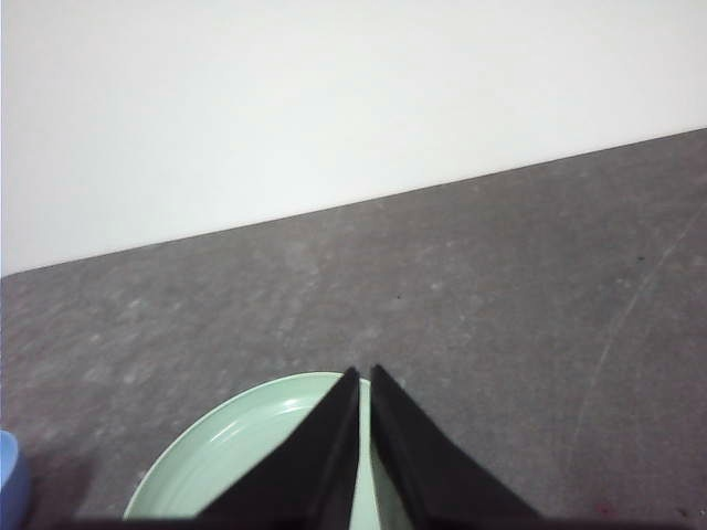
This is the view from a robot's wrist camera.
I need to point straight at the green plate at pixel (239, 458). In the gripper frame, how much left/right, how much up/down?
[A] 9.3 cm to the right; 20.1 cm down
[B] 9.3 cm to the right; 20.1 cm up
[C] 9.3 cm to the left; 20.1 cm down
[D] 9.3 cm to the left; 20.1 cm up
C
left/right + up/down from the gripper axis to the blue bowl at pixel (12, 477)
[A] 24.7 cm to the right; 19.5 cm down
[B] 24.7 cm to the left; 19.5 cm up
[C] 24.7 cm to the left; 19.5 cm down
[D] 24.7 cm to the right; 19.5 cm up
C
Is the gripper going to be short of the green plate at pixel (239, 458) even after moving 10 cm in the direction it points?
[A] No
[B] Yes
B
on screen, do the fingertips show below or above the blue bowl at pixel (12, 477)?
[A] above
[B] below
A
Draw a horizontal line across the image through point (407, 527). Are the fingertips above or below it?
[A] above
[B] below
A
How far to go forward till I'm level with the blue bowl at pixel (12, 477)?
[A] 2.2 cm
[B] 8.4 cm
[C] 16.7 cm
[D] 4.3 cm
C
